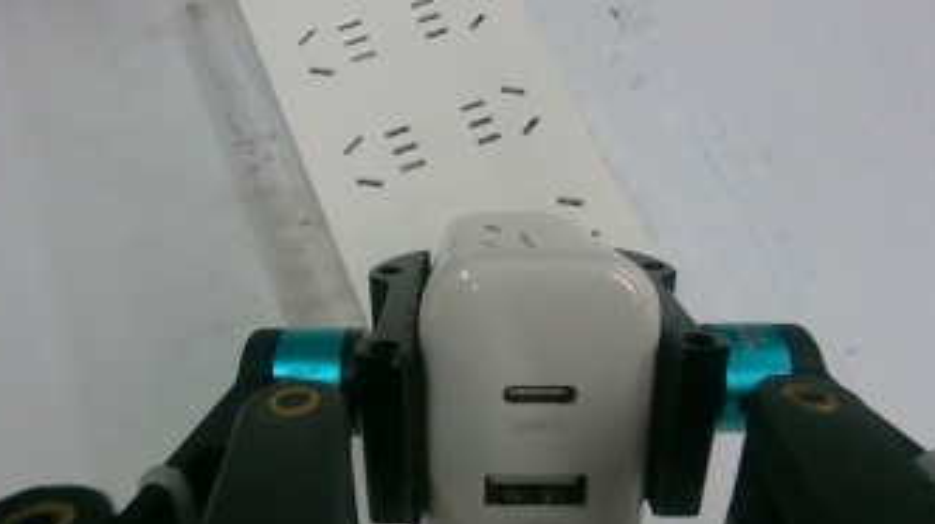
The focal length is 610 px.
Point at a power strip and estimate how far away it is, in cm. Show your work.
Position in the image: (440, 131)
Edges: (310, 178), (558, 79)
Apparent size = sqrt((558 - 310)**2 + (178 - 79)**2) = 267 px
Actual size ~ 8.6 cm
Distance from the camera = focal length * actual size / apparent size = 610 * 8.6 / 267 = 19.6 cm
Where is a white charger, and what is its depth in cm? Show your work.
Position in the image: (539, 325)
Edges: (429, 411), (646, 411)
Apparent size = 646 - 429 = 217 px
Actual size ~ 3.1 cm
Distance from the camera = focal length * actual size / apparent size = 610 * 3.1 / 217 = 8.7 cm
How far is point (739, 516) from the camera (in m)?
0.078
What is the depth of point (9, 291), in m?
0.199
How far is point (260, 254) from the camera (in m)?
0.207
